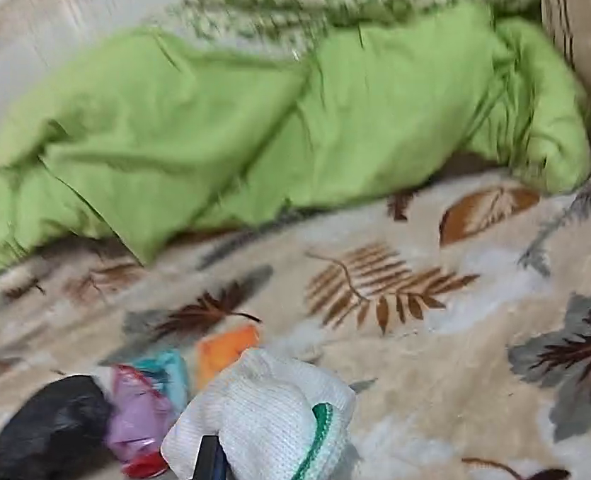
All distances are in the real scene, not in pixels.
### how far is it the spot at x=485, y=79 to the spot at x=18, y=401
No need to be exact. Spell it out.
Six hundred eighty-four millimetres.

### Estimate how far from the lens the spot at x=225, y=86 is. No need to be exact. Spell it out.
Five hundred seventy-four millimetres.

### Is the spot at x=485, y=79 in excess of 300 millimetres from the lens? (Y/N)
Y.

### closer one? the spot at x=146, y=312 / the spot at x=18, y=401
The spot at x=18, y=401.

